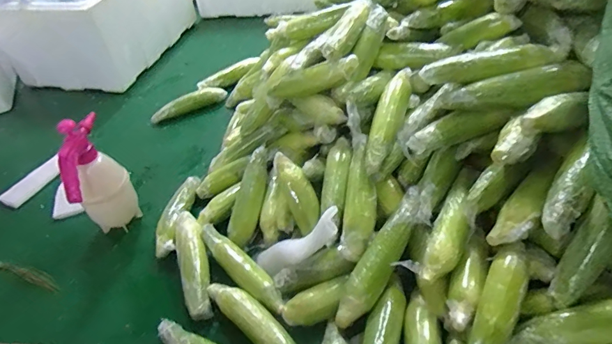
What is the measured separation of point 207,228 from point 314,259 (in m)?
0.246

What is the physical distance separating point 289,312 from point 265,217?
0.228 meters

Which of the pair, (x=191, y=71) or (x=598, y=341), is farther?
(x=191, y=71)

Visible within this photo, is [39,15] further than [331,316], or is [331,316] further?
[39,15]

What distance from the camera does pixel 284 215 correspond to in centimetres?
81.6

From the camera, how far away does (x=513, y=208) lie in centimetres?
63.4

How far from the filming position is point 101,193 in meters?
0.820

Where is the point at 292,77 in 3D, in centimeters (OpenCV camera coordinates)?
(-3.0, -20.0, 88.2)

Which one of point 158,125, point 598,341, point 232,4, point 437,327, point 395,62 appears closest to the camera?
point 598,341

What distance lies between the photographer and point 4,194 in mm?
1046

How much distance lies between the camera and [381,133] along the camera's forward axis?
773mm

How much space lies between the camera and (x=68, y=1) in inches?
52.46

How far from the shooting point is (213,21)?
1.772 metres

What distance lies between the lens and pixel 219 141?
113.1 centimetres

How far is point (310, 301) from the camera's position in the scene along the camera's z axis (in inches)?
27.89

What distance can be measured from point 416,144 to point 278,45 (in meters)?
0.499

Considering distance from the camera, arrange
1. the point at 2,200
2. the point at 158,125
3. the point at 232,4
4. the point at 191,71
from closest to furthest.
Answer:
the point at 2,200, the point at 158,125, the point at 191,71, the point at 232,4

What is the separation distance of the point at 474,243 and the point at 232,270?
433mm

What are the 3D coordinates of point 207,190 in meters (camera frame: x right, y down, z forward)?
(-0.233, 0.045, 0.967)

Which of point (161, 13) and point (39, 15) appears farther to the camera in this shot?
point (161, 13)

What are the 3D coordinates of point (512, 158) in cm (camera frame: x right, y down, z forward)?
(31.4, -2.1, 63.5)

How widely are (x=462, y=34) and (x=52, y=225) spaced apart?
1.017 m

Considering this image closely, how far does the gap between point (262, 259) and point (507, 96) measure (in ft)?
1.719
